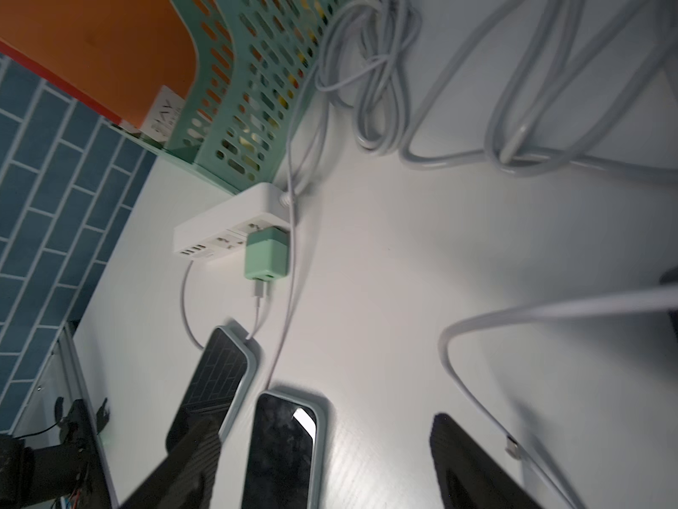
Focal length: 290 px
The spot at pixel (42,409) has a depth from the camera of 484 millimetres.
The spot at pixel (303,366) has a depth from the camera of 239 millimetres.
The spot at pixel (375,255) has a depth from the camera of 235 millimetres.
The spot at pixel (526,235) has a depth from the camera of 191 millimetres.
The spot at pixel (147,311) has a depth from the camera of 385 millimetres.
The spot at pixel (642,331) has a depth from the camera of 156 millimetres.
